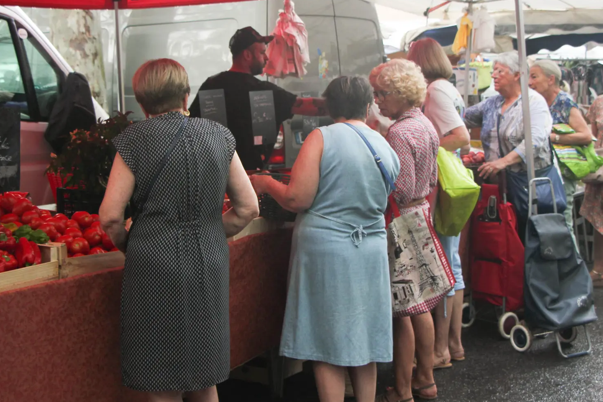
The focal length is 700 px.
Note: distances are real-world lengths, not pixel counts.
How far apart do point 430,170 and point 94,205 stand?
1863 mm

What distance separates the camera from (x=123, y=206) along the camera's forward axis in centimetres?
264

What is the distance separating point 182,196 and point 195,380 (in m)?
0.72

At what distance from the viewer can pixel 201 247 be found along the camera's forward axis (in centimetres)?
272

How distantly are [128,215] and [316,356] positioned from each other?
1.10 metres

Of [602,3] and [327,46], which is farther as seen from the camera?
[602,3]

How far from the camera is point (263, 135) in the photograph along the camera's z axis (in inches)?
192

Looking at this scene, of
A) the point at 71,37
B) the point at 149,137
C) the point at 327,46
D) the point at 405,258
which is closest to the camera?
the point at 149,137

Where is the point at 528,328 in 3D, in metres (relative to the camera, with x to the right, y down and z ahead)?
(1.65, 0.92, 5.11)

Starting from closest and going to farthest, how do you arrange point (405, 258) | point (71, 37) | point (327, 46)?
point (405, 258) → point (327, 46) → point (71, 37)

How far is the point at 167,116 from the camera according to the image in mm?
2717

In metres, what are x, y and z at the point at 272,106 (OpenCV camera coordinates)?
(-0.20, -0.65, 4.85)

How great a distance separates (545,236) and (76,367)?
3.16 meters

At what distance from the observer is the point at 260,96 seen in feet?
15.7

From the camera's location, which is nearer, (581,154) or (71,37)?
(581,154)

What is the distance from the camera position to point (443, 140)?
4518 millimetres

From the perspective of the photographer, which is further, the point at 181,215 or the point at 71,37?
the point at 71,37

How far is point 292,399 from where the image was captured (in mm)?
4178

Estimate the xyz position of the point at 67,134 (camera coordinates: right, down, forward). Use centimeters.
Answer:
(-193, -55, 575)

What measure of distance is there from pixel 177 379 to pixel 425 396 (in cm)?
195

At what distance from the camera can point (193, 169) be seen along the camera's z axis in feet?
8.78

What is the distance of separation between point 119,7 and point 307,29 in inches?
80.2

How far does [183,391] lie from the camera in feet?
9.28
